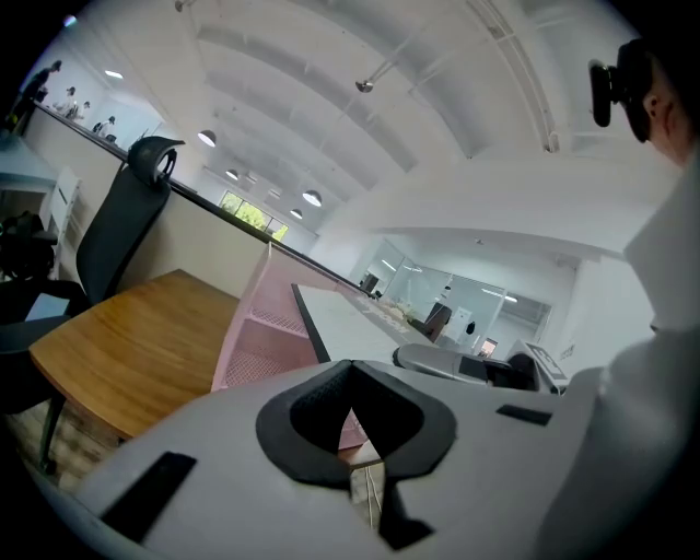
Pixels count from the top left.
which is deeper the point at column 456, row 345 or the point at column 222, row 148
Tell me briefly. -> The point at column 222, row 148.
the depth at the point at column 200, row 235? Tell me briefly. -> About 0.50 meters.
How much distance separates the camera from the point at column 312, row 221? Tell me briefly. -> It's about 6.20 meters away.
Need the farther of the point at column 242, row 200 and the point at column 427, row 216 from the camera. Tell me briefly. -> The point at column 242, row 200 lies farther out.
